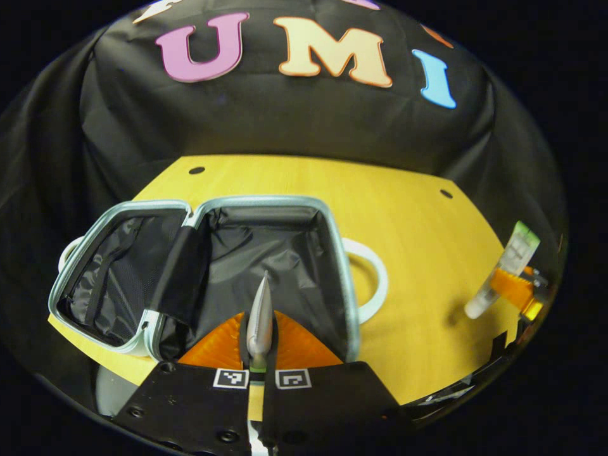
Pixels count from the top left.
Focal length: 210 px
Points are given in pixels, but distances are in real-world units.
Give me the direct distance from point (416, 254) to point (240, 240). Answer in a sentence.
Point (240, 240) lies at a distance from point (416, 254) of about 349 millimetres.

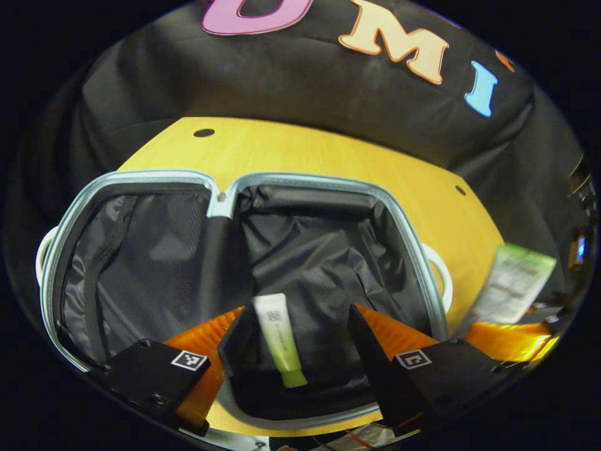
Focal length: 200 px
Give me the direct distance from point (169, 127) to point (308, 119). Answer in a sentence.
Point (308, 119) lies at a distance from point (169, 127) of about 413 millimetres.

